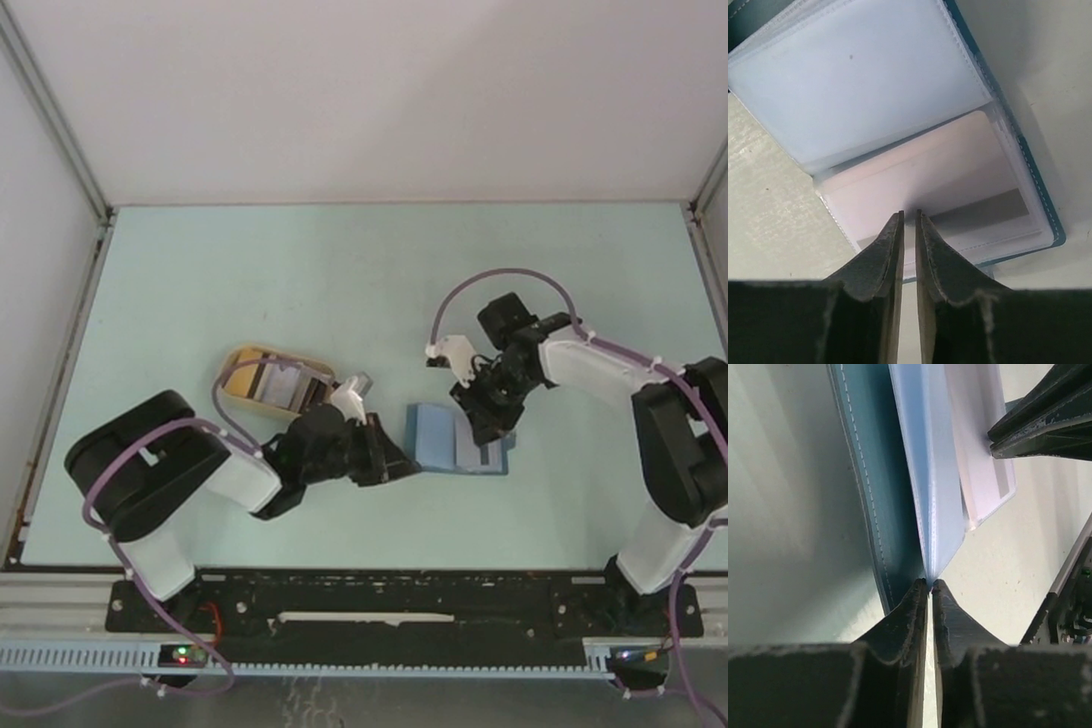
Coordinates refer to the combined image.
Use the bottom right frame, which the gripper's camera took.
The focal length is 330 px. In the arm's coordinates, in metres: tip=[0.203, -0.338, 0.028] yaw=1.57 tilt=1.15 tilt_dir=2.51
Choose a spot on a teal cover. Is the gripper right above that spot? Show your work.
Teal cover: at (864, 478)
Going straight down, the gripper lands at: (894, 581)
Gap right in the picture ~ -0.039 m
Gap up in the picture ~ 0.044 m
Picture right, in the arm's axes = (cos(yaw), sin(yaw)) = (cos(1.57), sin(1.57)) = (0.001, 1.000)
Picture up, in the arm's axes = (-sin(yaw), cos(yaw)) = (-1.000, 0.001)
Move = gap right * picture right + gap up * picture up = -0.039 * (0.001, 1.000) + 0.044 * (-1.000, 0.001) = (-0.044, -0.039) m
New position = tip + move = (0.203, -0.338) + (-0.044, -0.039) = (0.159, -0.377) m
Length of the move = sqrt((-0.044)**2 + (-0.039)**2) = 0.059 m
Lined up (within 0.02 m)? 0.059 >= 0.02, so no
